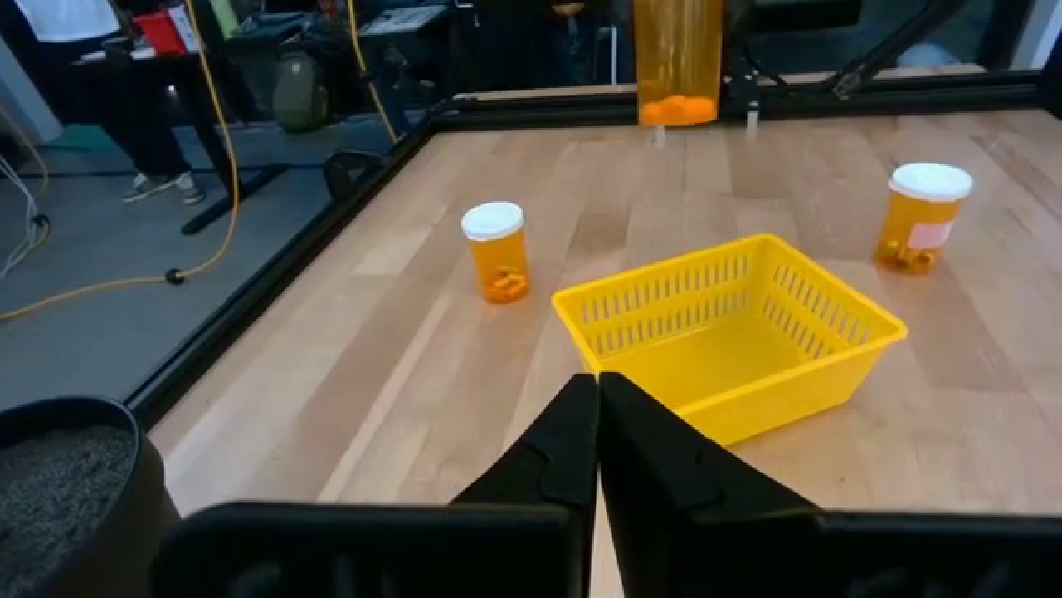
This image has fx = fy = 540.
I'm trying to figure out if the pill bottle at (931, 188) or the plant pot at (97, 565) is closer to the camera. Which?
the plant pot
